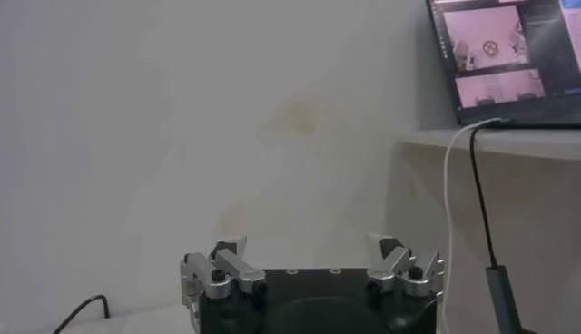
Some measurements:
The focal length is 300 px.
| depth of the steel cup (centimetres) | no steel cup visible |
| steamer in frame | false |
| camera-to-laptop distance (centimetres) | 57.2 |
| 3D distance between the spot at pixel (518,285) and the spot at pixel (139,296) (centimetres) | 85.5 |
